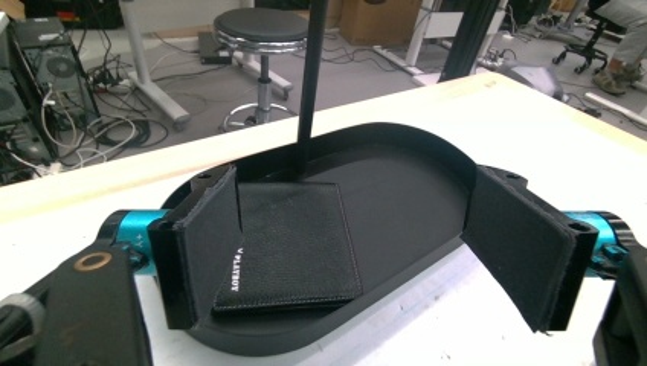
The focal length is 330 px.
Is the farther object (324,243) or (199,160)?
(199,160)

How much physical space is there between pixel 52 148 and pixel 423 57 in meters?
2.344

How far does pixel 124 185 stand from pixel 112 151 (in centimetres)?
119.6

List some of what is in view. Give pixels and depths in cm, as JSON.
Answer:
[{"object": "black oval tray", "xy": [428, 144], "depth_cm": 35.6}, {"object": "round stool", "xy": [263, 29], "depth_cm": 99.4}, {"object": "thin black post", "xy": [309, 84], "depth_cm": 26.1}, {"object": "black wallet", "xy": [295, 244], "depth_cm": 24.4}]

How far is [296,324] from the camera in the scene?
0.688 feet

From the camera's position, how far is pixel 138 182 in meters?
0.293

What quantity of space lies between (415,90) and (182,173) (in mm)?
369

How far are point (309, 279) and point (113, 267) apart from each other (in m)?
0.174

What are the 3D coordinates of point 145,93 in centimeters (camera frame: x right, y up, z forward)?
(-84.6, 42.5, 156.6)

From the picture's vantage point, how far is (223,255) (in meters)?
0.089

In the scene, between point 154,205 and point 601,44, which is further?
point 601,44

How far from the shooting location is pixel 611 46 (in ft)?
9.551

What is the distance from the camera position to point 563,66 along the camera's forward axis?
108.23 inches

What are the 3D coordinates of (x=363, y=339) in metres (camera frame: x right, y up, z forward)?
(0.026, -0.101, 0.213)

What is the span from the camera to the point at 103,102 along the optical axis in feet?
4.980

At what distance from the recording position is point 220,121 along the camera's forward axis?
5.075 feet

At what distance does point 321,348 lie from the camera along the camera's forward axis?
206 millimetres
